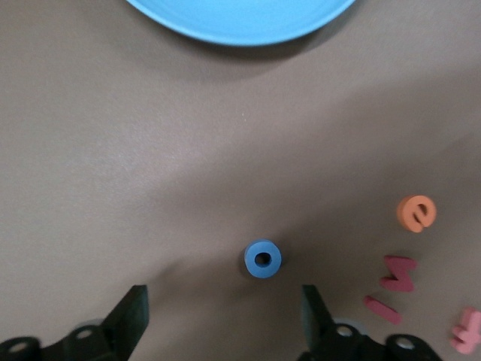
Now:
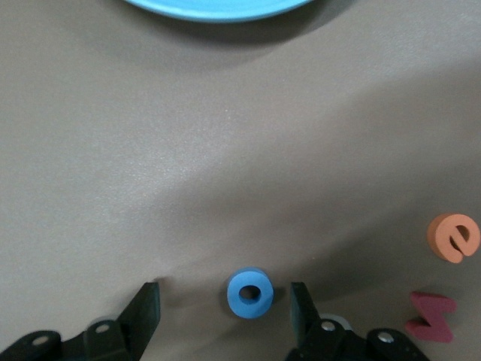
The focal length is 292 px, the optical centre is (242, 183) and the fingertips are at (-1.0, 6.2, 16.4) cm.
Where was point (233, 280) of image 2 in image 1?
[249, 249]
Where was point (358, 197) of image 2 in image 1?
[344, 183]
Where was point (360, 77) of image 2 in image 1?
[348, 87]
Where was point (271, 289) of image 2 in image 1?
[279, 255]
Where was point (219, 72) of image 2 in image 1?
[237, 83]
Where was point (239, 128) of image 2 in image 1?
[253, 129]
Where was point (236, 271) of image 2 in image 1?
[250, 243]
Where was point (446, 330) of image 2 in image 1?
[409, 283]
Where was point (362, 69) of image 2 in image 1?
[349, 81]
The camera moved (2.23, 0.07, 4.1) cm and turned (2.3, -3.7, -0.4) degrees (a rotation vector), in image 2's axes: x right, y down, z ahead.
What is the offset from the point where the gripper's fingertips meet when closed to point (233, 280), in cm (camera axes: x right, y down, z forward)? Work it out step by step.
Same point in image 1: (249, 249)
Lens distortion: small
Corrected for the turn = (249, 249) rotated by (-2.3, 3.7, 0.4) degrees = (268, 262)
Parallax in x = 268 - 233 = 35 px
Pixels from centre = 268 - 242 = 26 px
Depth = (focal length · move right - pixels from centre · move ahead) / parallax = (292 · 2.23 - 26 · 4.1) / 35 = (651.16 - 106.6) / 35 = 544.56 / 35 = 15.6 cm
Right of the camera = (x - centre x) · depth / focal length = (233 - 242) · 15.6 / 292 = -0.5 cm
Down from the camera = (y - centre y) · depth / focal length = (280 - 183) · 15.6 / 292 = 5.2 cm
From the fingertips = (right, down, depth) - fingertips = (-0.5, 5.2, 15.6) - (-1.0, 6.2, 16.4) = (0.5, -1.0, -0.8) cm
Between the fingers? maybe
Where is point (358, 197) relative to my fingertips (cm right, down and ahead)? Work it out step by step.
Same point in image 1: (344, 183)
Lens distortion: small
Corrected for the turn = (344, 183) rotated by (-2.3, 3.7, 0.4) degrees = (366, 196)
Parallax in x = 366 - 358 = 8 px, too small to triangulate
Depth by eye ≈ 16.5 cm
Right of the camera = (x - centre x) · depth / focal length = (358 - 242) · 16.5 / 292 = 6.6 cm
Down from the camera = (y - centre y) · depth / focal length = (197 - 183) · 16.5 / 292 = 0.8 cm
From the fingertips = (right, down, depth) - fingertips = (6.6, 0.8, 16.5) - (-1.0, 6.2, 16.4) = (7.6, -5.4, 0.1) cm
Between the fingers? no
